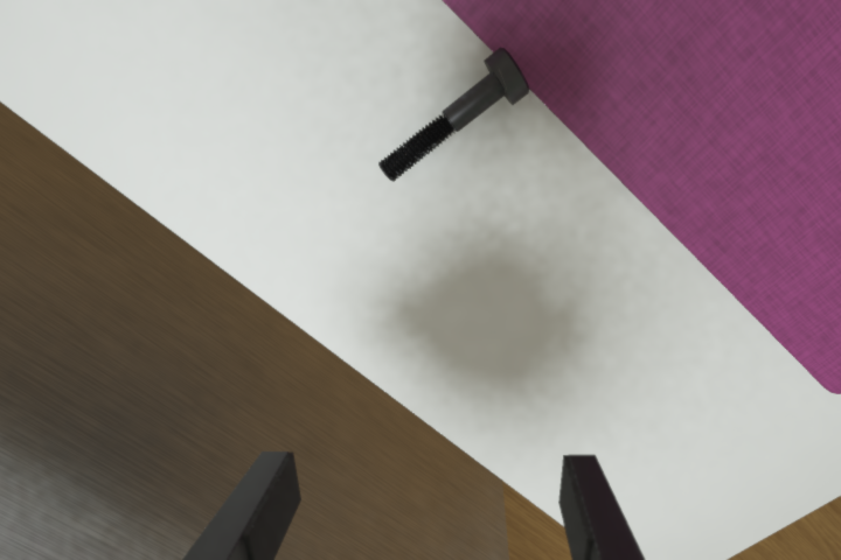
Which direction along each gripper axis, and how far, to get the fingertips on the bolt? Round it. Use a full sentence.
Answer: Using the gripper's own axes, the move from the fingertips to the bolt is 1 cm right, 9 cm up and 12 cm forward.
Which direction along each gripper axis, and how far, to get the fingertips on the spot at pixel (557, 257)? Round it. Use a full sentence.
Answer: Using the gripper's own axes, the move from the fingertips to the spot at pixel (557, 257) is 6 cm right, 2 cm up and 14 cm forward.
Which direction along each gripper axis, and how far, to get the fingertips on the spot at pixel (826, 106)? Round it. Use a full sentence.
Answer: Using the gripper's own axes, the move from the fingertips to the spot at pixel (826, 106) is 18 cm right, 9 cm up and 14 cm forward.
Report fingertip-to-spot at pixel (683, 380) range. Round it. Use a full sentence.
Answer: Measured at the fingertips, my distance to the spot at pixel (683, 380) is 21 cm.
